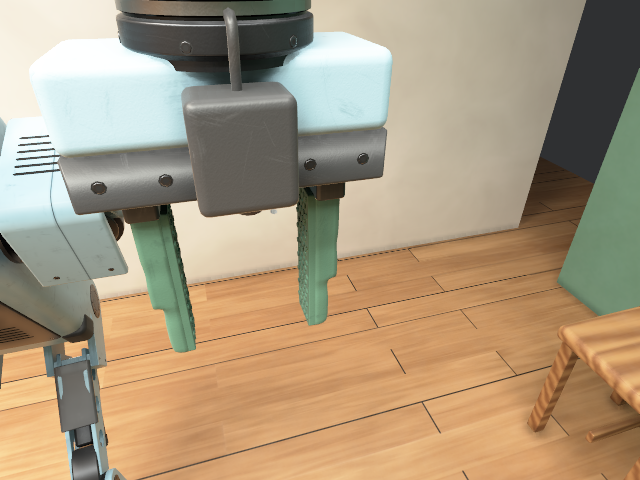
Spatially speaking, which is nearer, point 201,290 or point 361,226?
point 201,290

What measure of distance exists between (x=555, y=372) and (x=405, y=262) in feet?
3.395

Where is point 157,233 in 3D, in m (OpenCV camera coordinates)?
(-0.063, -0.003, 0.165)

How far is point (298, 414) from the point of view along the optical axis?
4.856ft

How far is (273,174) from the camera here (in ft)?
0.426

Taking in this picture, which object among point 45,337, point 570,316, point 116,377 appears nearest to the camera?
point 45,337

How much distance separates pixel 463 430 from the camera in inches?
56.44

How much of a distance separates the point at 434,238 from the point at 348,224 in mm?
555

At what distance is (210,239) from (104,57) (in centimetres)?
192.2

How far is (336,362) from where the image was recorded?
66.01 inches

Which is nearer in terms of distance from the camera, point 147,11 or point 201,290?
point 147,11

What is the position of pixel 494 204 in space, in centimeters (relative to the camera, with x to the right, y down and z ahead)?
(98.7, -20.1, 240.9)

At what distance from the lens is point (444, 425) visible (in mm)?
1449

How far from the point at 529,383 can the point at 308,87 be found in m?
1.760

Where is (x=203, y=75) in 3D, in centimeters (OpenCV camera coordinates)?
(-3.5, -5.0, 12.9)

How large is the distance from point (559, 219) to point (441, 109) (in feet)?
4.040

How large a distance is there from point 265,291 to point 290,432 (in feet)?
2.468

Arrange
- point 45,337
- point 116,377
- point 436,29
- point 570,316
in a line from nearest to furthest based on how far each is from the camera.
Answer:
point 45,337
point 116,377
point 436,29
point 570,316

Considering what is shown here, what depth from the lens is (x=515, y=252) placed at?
7.672 ft

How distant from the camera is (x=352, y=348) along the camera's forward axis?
5.706ft

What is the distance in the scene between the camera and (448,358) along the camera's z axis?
169.8 cm

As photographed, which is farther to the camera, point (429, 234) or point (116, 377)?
point (429, 234)

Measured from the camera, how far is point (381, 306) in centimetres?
195.7
